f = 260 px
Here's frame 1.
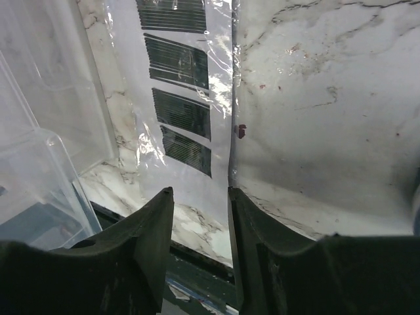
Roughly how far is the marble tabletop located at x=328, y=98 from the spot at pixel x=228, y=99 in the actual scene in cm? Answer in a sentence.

The real-world distance between the marble tabletop located at x=328, y=98 and the spot at pixel x=228, y=99 is approximately 5.2 cm.

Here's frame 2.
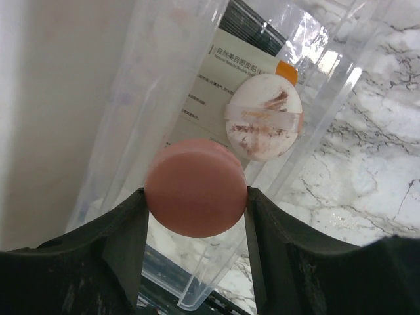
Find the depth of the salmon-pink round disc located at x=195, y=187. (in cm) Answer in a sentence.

The salmon-pink round disc located at x=195, y=187 is at a depth of 13.0 cm.

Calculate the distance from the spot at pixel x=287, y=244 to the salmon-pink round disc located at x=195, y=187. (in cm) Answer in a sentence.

From the spot at pixel x=287, y=244 to the salmon-pink round disc located at x=195, y=187 it is 6.8 cm.

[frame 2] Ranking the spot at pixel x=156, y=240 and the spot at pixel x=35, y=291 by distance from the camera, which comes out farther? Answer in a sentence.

Between the spot at pixel x=156, y=240 and the spot at pixel x=35, y=291, the greater distance from the camera belongs to the spot at pixel x=156, y=240.

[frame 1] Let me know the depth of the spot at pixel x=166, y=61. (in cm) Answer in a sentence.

Seen from the camera, the spot at pixel x=166, y=61 lies at a depth of 15.1 cm.

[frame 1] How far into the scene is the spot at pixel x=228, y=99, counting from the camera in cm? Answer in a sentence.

The spot at pixel x=228, y=99 is at a depth of 14.1 cm.

